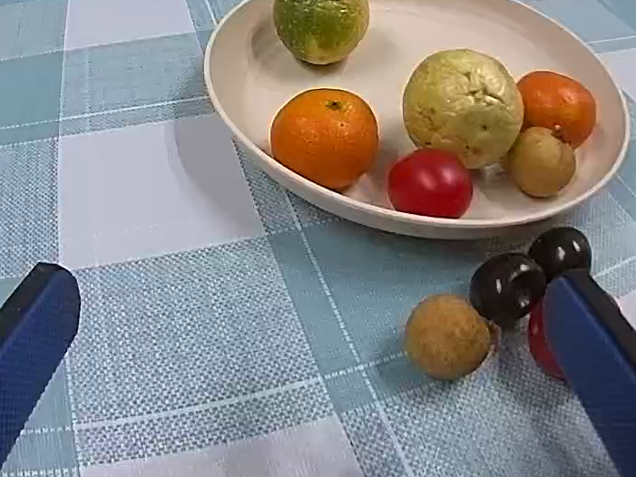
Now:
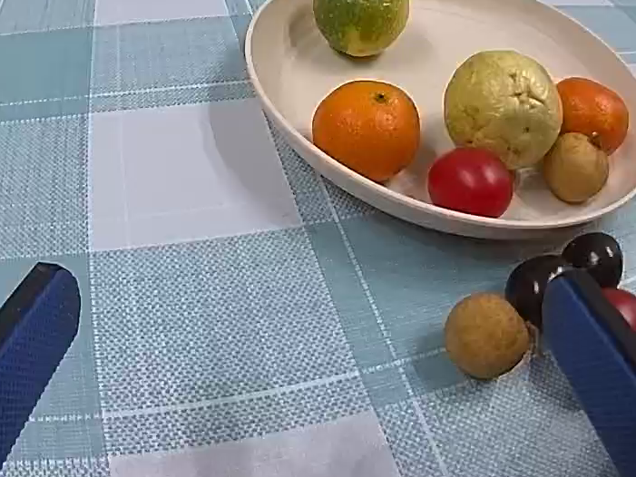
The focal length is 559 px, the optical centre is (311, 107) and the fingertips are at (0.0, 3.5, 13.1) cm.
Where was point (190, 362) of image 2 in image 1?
[156, 373]
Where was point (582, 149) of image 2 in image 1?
[545, 143]
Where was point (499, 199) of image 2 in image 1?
[458, 199]
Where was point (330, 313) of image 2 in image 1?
[293, 320]
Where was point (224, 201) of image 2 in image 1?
[189, 215]
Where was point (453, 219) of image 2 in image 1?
[412, 222]
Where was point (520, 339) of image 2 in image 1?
[481, 339]
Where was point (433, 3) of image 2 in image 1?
[397, 5]
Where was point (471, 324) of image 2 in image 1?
[429, 326]
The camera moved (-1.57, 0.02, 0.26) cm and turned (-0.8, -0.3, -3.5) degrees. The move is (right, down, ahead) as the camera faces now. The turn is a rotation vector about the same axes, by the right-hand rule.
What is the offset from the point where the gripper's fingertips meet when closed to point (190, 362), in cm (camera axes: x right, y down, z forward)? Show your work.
In image 1: (156, 373)
Lens distortion: too large to triangulate
Depth by eye ≈ 15.8 cm
Right of the camera ≈ -3.7 cm
Down from the camera ≈ 7.9 cm
From the fingertips = (right, down, depth) - fingertips = (-3.7, 7.9, 15.8) - (0.0, 3.5, 13.1) = (-3.7, 4.4, 2.7) cm
Would the fingertips close on that exact spot? no
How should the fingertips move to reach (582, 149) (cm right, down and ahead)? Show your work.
In image 1: (545, 143)
Lens distortion: too large to triangulate
Depth by eye ≈ 21.1 cm
Right of the camera ≈ 11.2 cm
Down from the camera ≈ 1.7 cm
From the fingertips = (right, down, depth) - fingertips = (11.2, 1.7, 21.1) - (0.0, 3.5, 13.1) = (11.2, -1.8, 8.0) cm
Would the fingertips close on that exact spot? no
